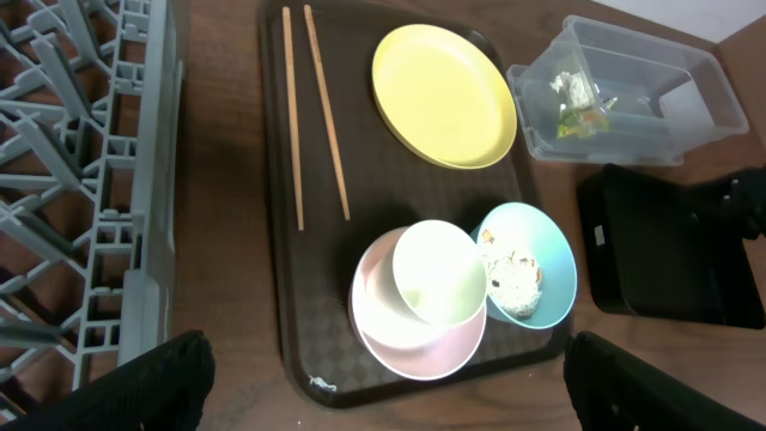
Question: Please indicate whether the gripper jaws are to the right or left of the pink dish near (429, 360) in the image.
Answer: left

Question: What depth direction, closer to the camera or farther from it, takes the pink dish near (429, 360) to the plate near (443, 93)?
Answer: farther

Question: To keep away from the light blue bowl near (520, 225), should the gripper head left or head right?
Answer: left

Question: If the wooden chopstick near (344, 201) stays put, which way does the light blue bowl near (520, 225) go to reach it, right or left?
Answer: left

